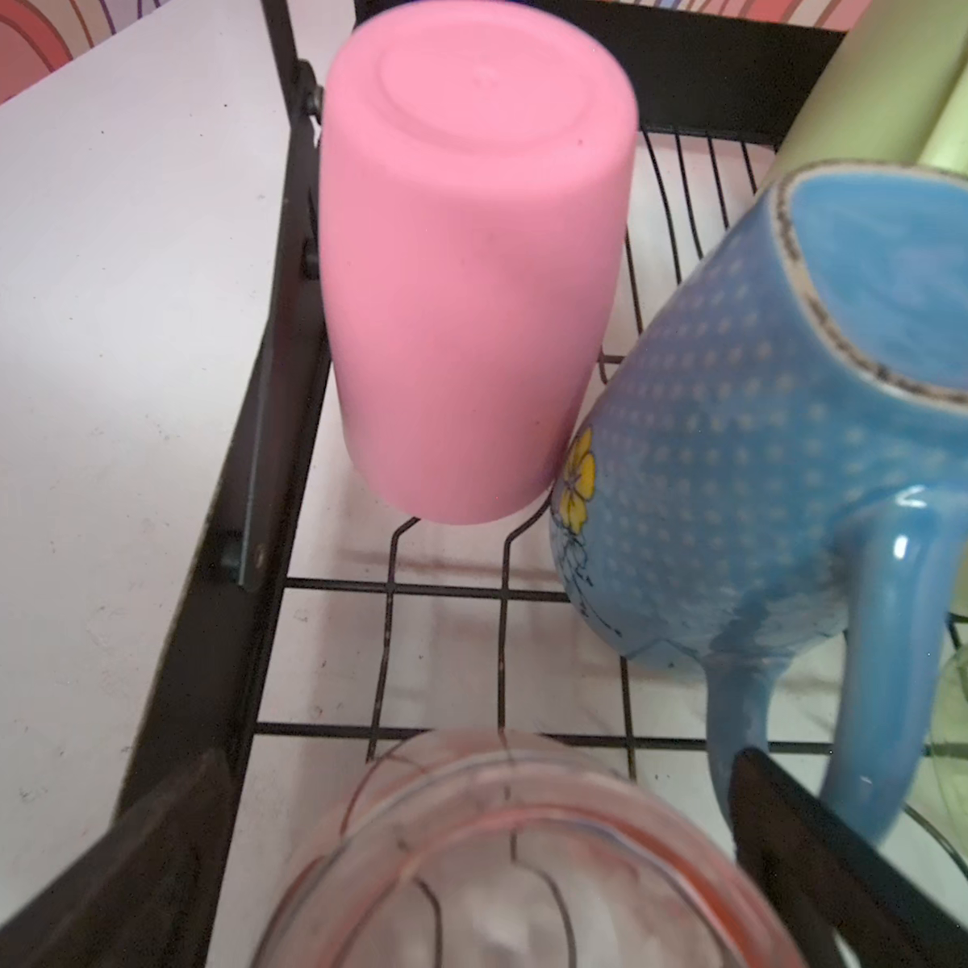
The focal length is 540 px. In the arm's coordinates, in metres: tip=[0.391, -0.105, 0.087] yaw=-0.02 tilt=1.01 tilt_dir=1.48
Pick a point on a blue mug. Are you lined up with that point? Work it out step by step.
Blue mug: pixel (878, 360)
Going straight down, the gripper lands at: (442, 803)
Offset right in the picture: about 0.050 m
Offset up in the picture: about 0.047 m
Picture right, in the arm's axes = (cos(yaw), sin(yaw)) = (cos(-0.02), sin(-0.02)) = (1.000, -0.020)
Picture up, in the arm's axes = (-sin(yaw), cos(yaw)) = (0.020, 1.000)
Move = offset right * picture right + offset up * picture up = 0.050 * (1.000, -0.020) + 0.047 * (0.020, 1.000) = (0.051, 0.046) m
Target = tip + move = (0.391, -0.105) + (0.051, 0.046) = (0.442, -0.059) m
Length of the move = sqrt(0.051^2 + 0.046^2) = 0.069 m
Lined up (within 0.02 m)? 0.069 >= 0.02, so no
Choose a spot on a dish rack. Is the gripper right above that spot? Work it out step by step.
Dish rack: pixel (723, 75)
Going straight down, the gripper lands at: (442, 803)
Offset right in the picture: about 0.125 m
Offset up in the picture: about 0.289 m
Picture right, in the arm's axes = (cos(yaw), sin(yaw)) = (cos(-0.02), sin(-0.02)) = (1.000, -0.020)
Picture up, in the arm's axes = (-sin(yaw), cos(yaw)) = (0.020, 1.000)
Move = offset right * picture right + offset up * picture up = 0.125 * (1.000, -0.020) + 0.289 * (0.020, 1.000) = (0.131, 0.286) m
Target = tip + move = (0.391, -0.105) + (0.131, 0.286) = (0.522, 0.181) m
Length of the move = sqrt(0.131^2 + 0.286^2) = 0.315 m
Lined up (within 0.02 m)? 0.315 >= 0.02, so no
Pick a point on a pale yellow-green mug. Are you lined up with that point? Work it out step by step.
Pale yellow-green mug: pixel (949, 85)
Going straight down, the gripper lands at: (442, 803)
Offset right in the picture: about 0.148 m
Offset up in the picture: about 0.183 m
Picture right, in the arm's axes = (cos(yaw), sin(yaw)) = (cos(-0.02), sin(-0.02)) = (1.000, -0.020)
Picture up, in the arm's axes = (-sin(yaw), cos(yaw)) = (0.020, 1.000)
Move = offset right * picture right + offset up * picture up = 0.148 * (1.000, -0.020) + 0.183 * (0.020, 1.000) = (0.152, 0.180) m
Target = tip + move = (0.391, -0.105) + (0.152, 0.180) = (0.543, 0.075) m
Length of the move = sqrt(0.152^2 + 0.180^2) = 0.236 m
Lined up (within 0.02 m)? 0.236 >= 0.02, so no
